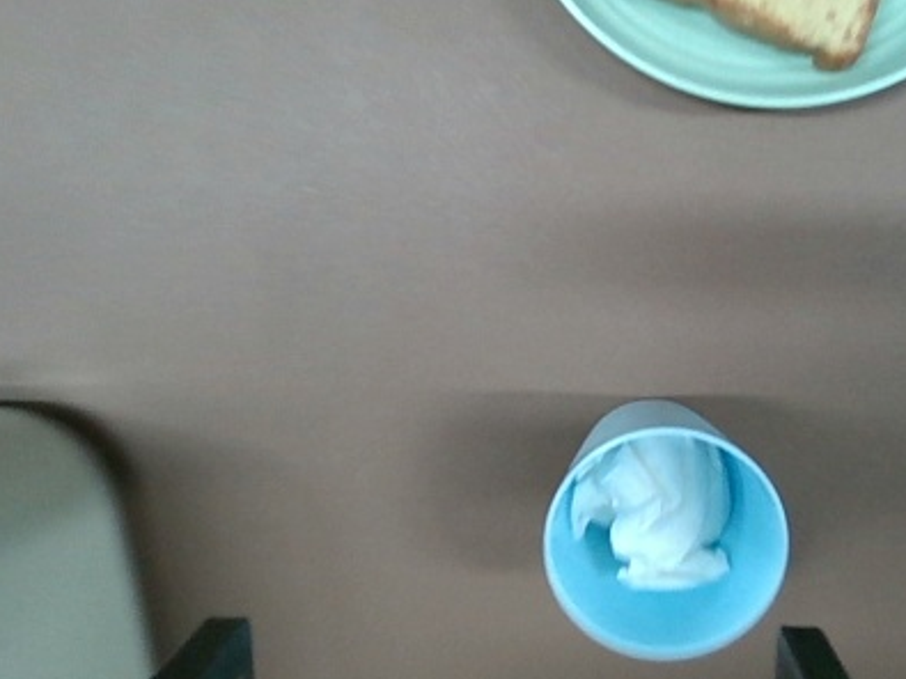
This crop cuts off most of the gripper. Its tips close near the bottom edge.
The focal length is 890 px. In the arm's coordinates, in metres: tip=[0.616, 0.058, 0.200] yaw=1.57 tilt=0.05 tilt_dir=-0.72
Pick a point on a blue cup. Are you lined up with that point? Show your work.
Blue cup: at (684, 625)
Where the gripper would land: (561, 431)
Offset right in the image ≈ 0.043 m
Offset up in the image ≈ -0.052 m
Image right, in the arm's axes = (cos(yaw), sin(yaw)) = (cos(1.57), sin(1.57)) = (0.001, 1.000)
Image up, in the arm's axes = (-sin(yaw), cos(yaw)) = (-1.000, 0.001)
Move = offset right · image right + offset up · image up = 0.043 · (0.001, 1.000) + (-0.052) · (-1.000, 0.001) = (0.052, 0.043) m
Target = tip + move = (0.616, 0.058) + (0.052, 0.043) = (0.668, 0.101) m
Distance to move = √(0.052² + 0.043²) = 0.067 m
Lined up (within 0.02 m)? 0.067 ≥ 0.02, so no
